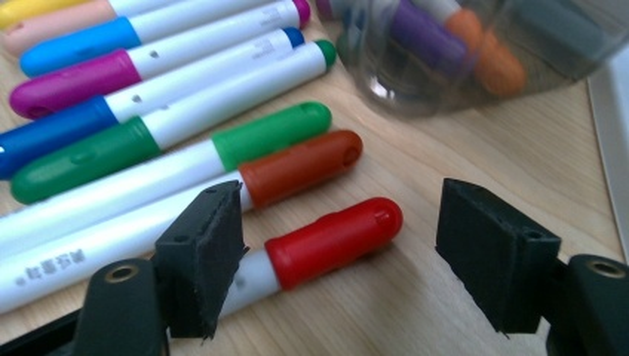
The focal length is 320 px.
(1) depth from camera for the spot at pixel (336, 319)
In inches, please. Format: JSON
Solution: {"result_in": 4.1}
(2) Is the red marker at (334, 239) nearer the camera than the spot at pixel (567, 226) is? Format: JSON
Solution: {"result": true}
(3) Depth estimate for the spot at pixel (358, 159), please. In inches, please. Format: JSON
Solution: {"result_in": 4.9}
(4) whats closer to the camera the spot at pixel (350, 103) or the spot at pixel (303, 287)
Format: JSON
Solution: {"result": "spot at pixel (303, 287)"}
(5) Work out how far the spot at pixel (303, 287) is from the red marker at (334, 239). In inches, please. Format: JSON
Solution: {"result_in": 0.8}
(6) What distance separates the spot at pixel (350, 103) from the spot at pixel (567, 226), in inches? Format: JSON
Solution: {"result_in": 4.0}
(7) What's the camera depth reading for the spot at pixel (245, 233), in inches? Format: JSON
Solution: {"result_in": 4.6}
